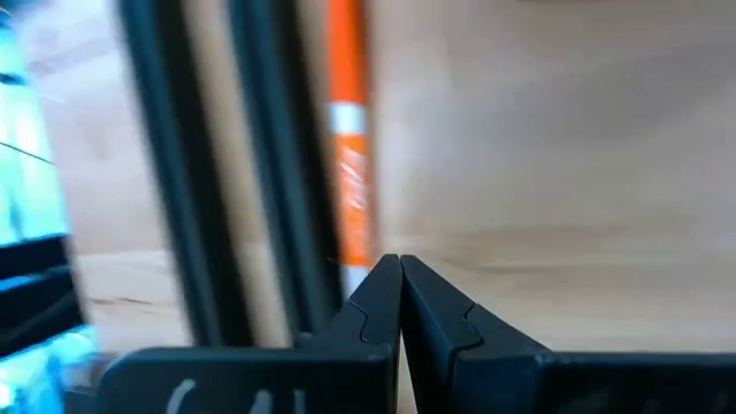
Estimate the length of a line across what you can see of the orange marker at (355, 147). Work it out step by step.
Real size ≈ 1.1 cm
Opposite edges: (336, 148), (367, 147)
Size in pixels = √((367 − 336)² + (148 − 147)²) = 31 px
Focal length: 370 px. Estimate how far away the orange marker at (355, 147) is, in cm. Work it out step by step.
Depth = focal length × real size ÷ size in pixels = 370 × 1.1 ÷ 31 = 13.1 cm
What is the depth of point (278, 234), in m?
0.149
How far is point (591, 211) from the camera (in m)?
0.112
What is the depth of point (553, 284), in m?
0.120
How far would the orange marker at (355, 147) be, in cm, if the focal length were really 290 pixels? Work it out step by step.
Depth = focal length × real size ÷ size in pixels = 290 × 1.1 ÷ 31 = 10.3 cm
